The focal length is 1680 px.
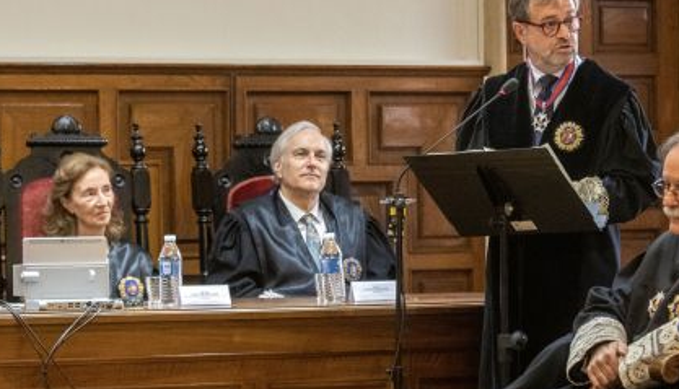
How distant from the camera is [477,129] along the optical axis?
187 inches

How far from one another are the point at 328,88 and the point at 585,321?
10.1ft

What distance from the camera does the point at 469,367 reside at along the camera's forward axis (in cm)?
471

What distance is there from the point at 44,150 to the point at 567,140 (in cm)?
190

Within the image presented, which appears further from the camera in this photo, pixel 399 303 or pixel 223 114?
pixel 223 114

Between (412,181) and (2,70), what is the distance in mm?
1793

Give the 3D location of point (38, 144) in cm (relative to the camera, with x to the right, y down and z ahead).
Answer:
(-101, -17, 558)

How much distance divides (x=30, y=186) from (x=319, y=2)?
2.07 metres

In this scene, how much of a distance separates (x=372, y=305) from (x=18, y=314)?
95 centimetres

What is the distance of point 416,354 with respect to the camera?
15.3 ft

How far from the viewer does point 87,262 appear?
4.56m

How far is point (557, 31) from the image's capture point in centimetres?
450

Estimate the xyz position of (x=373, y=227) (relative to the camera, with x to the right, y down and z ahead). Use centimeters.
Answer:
(12, 11, 572)

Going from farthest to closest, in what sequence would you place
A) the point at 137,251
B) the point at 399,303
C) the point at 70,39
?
1. the point at 70,39
2. the point at 137,251
3. the point at 399,303

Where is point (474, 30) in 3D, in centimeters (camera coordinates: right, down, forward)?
(59, -72, 731)

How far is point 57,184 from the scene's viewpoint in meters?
5.07

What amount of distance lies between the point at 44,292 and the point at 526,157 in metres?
1.39

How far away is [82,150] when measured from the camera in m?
5.63

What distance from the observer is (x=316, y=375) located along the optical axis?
454cm

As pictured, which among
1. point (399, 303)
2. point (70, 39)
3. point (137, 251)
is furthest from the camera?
point (70, 39)

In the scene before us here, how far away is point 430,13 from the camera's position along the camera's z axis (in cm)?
728

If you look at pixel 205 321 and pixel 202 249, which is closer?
pixel 205 321

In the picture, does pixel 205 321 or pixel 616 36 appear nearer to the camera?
pixel 205 321
